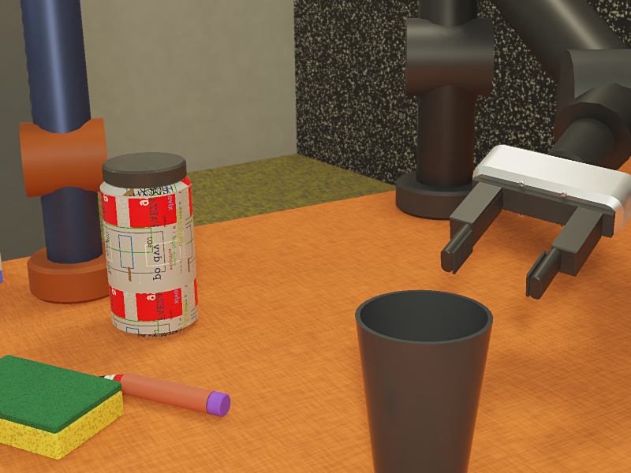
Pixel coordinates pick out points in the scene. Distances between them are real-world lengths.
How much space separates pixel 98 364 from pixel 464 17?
0.590 m

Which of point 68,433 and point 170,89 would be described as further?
point 170,89

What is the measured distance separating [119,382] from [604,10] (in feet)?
9.334

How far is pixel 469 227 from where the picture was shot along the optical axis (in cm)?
72.1

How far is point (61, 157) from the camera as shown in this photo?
0.874 meters

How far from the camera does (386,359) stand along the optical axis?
1.837 feet

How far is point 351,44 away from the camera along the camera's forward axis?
4.345m

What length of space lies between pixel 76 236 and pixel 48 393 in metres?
0.254

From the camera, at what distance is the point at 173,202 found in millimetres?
801

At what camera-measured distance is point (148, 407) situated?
716 millimetres

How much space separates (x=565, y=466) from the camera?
631 millimetres

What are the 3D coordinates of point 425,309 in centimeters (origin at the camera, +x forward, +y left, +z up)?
(62.4, -7.1, -4.7)

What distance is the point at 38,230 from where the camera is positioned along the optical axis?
217.0 cm

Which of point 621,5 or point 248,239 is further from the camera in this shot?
point 621,5

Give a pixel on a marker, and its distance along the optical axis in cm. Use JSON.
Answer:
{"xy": [173, 393], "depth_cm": 70.7}

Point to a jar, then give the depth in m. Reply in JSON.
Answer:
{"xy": [149, 243], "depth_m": 0.802}

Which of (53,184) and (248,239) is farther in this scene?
(248,239)

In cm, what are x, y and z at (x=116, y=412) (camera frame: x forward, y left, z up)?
(69.4, 14.3, -12.7)

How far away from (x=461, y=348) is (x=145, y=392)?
0.272 meters
